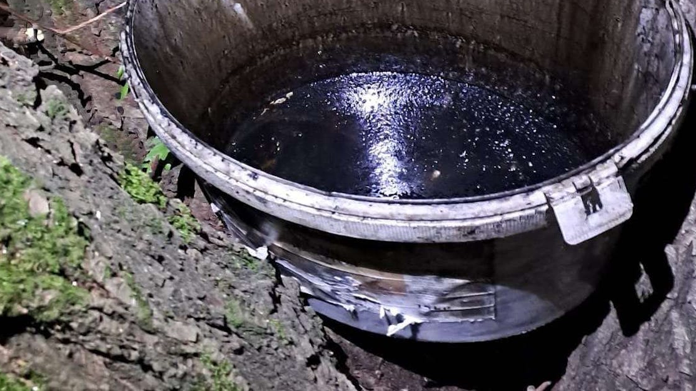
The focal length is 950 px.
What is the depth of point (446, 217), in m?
0.415
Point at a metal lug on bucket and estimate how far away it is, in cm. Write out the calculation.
Position in the image: (590, 206)
Edges: (558, 222), (626, 188)
Size in the image = √((626 − 558)² + (222 − 188)²) = 76 px
True size ≈ 3.4 cm
Depth = focal length × true size ÷ size in the image = 950 × 3.4 ÷ 76 = 42.5 cm
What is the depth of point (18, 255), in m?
0.367
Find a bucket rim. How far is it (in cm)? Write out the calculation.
Position in the image: (408, 211)
Edges: (149, 118), (686, 98)
Size in the image = √((686 − 149)² + (118 − 98)²) = 537 px
True size ≈ 24.6 cm
Depth = focal length × true size ÷ size in the image = 950 × 24.6 ÷ 537 = 43.5 cm
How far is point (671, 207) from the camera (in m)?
0.516
